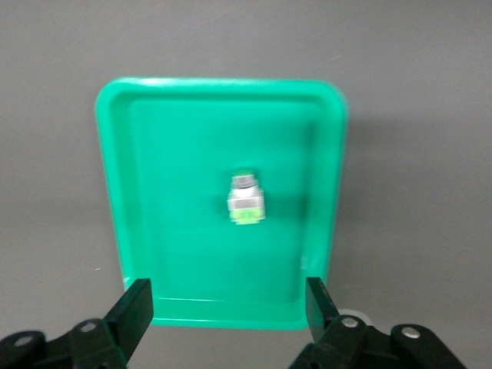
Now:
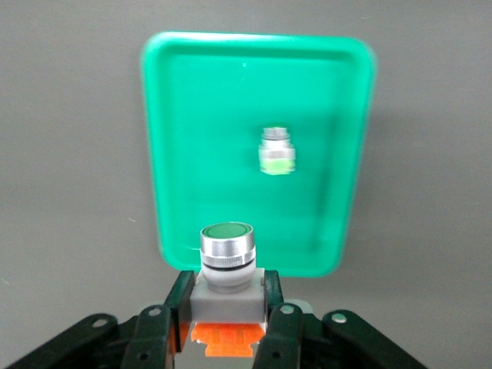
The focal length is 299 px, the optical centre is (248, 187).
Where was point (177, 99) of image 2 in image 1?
[138, 145]
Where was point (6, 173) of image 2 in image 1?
out of view
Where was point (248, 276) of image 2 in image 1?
moved
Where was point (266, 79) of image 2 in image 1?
[232, 123]
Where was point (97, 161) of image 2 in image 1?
[55, 211]
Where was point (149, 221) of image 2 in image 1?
[115, 272]
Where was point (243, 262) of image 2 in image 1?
moved
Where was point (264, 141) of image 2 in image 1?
[232, 190]
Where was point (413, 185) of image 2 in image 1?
[396, 229]
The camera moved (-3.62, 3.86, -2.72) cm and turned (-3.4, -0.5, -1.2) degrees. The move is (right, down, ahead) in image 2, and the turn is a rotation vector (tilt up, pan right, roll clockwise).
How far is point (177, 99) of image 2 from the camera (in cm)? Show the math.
Match in image 1: (138, 145)
Lens distortion: small
With the camera's turn undone = (138, 145) rotated by (3.4, 0.5, 1.2) degrees = (141, 125)
Shift in x = 141 - 177 = -36 px
Pixels from centre = 141 - 248 = -107 px
Depth = (focal length * move right - pixels from centre * move ahead) / shift = (299 * (-3.62) - (-107) * (-2.72)) / (-36) = (-1082.38 - 291.04) / (-36) = -1373.42 / (-36) = 38.2 cm
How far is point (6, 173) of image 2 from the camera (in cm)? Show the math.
Match in image 1: out of view, so can't triangulate
Estimated depth ≈ 42.8 cm
